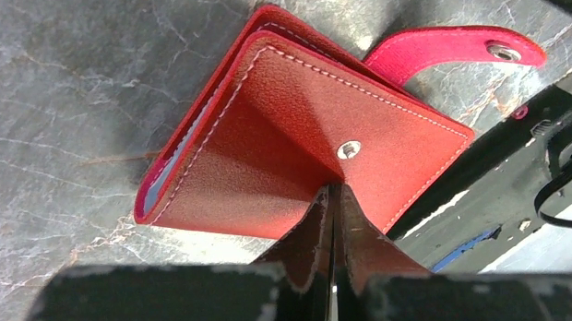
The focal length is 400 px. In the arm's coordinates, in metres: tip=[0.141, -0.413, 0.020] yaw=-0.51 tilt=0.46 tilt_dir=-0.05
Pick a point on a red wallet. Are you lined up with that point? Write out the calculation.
Red wallet: pixel (304, 120)
Going straight down, the gripper lands at: (320, 167)
Gap right in the image ≈ -0.012 m
Gap up in the image ≈ 0.040 m
Image right, in the arm's axes = (cos(yaw), sin(yaw)) = (cos(-0.51), sin(-0.51)) = (0.873, -0.488)
Image up, in the arm's axes = (-sin(yaw), cos(yaw)) = (0.488, 0.873)
Move = gap right × image right + gap up × image up = -0.012 × (0.873, -0.488) + 0.040 × (0.488, 0.873) = (0.009, 0.041) m
Goal = tip + move = (0.141, -0.413) + (0.009, 0.041) = (0.150, -0.372) m
Distance to move = √(0.009² + 0.041²) = 0.042 m
Lined up (within 0.02 m)? 0.042 ≥ 0.02, so no
